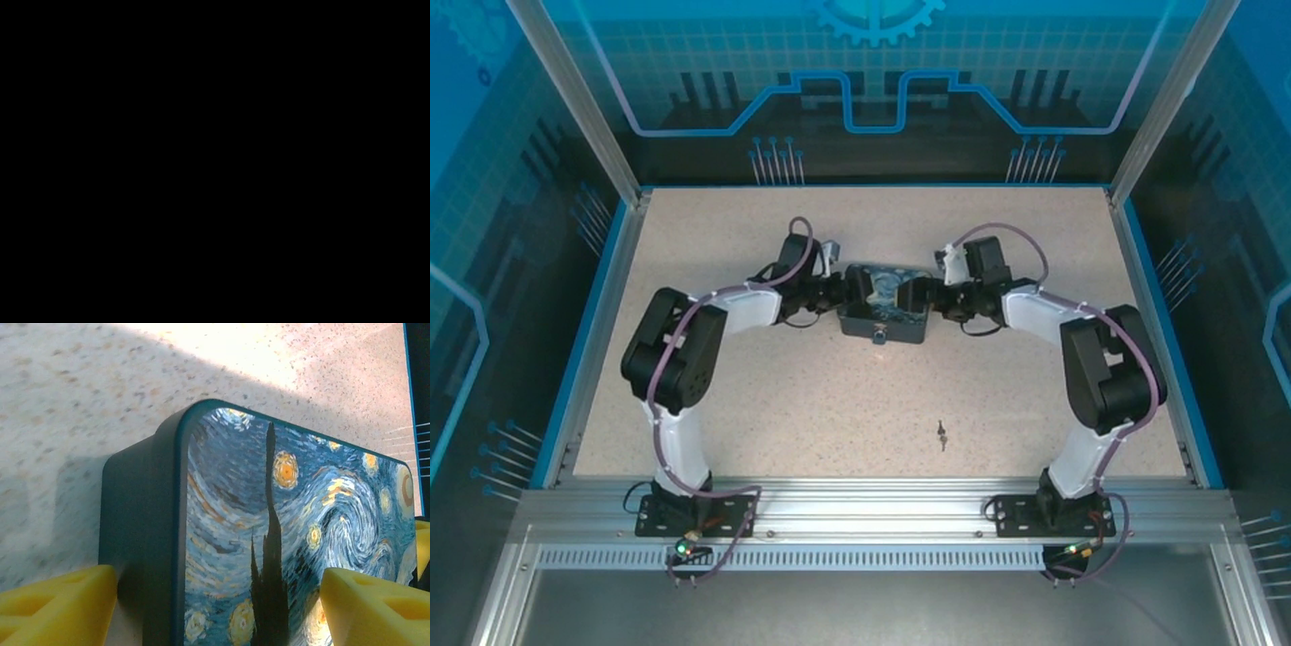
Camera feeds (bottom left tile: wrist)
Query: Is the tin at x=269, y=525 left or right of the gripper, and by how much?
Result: 1.5 cm right
